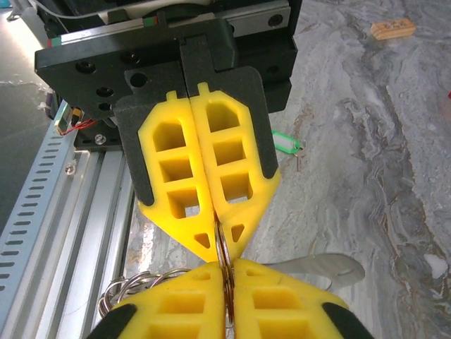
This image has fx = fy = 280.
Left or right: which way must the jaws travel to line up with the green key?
right

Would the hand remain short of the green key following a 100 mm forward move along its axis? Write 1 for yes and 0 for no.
1

